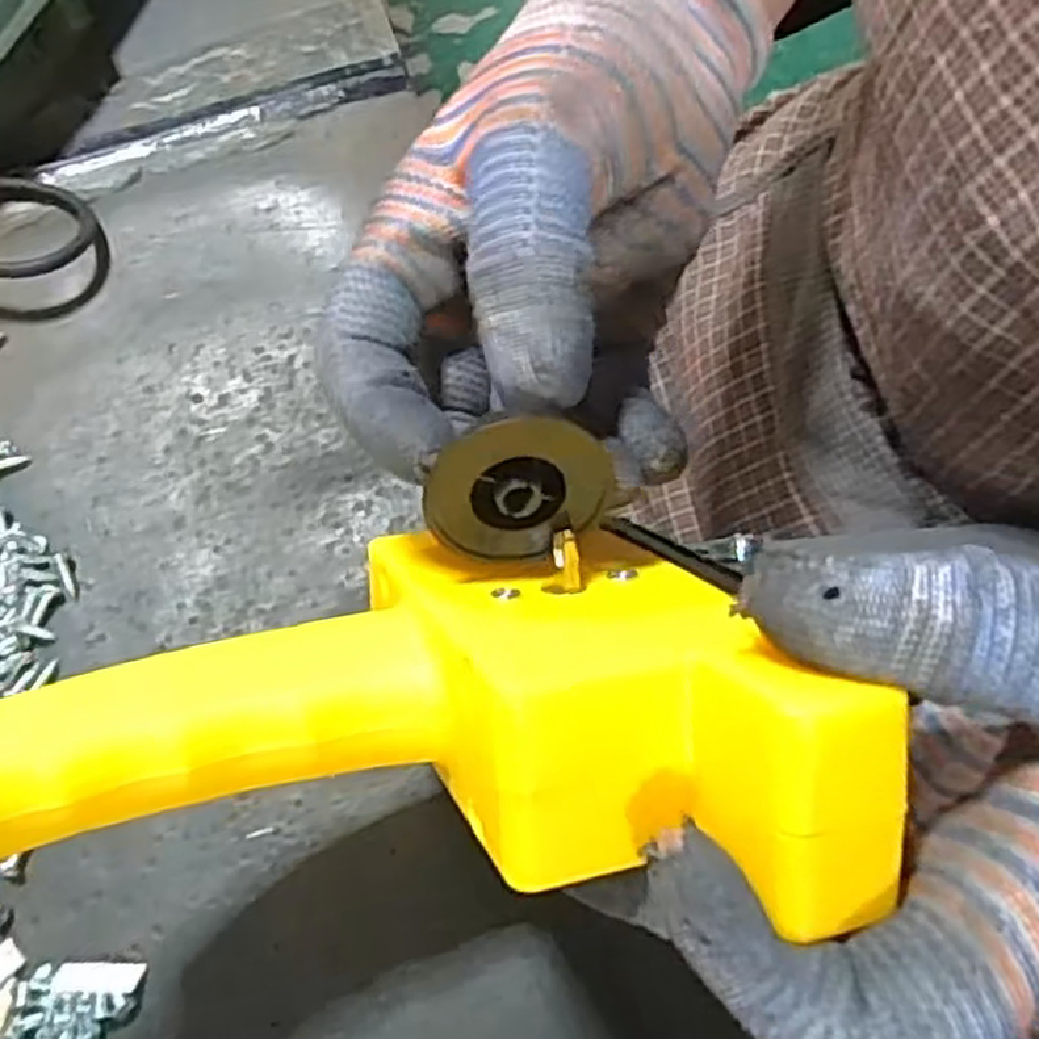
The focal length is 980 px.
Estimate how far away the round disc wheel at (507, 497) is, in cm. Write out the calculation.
Edge pixels: (422, 488), (618, 488)
Real size ~ 4.0 cm
Size in the image = 618 - 422 = 196 px
Depth = focal length * real size / size in the image = 980 * 4.0 / 196 = 20.0 cm
